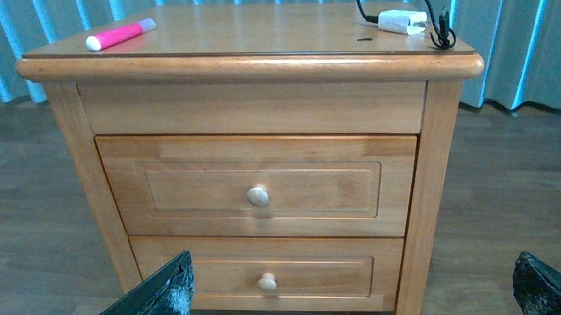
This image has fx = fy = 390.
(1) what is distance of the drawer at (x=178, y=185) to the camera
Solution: 48.7 cm
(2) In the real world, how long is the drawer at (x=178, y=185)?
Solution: 37.2 cm
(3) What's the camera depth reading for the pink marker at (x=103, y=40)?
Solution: 41.5 cm
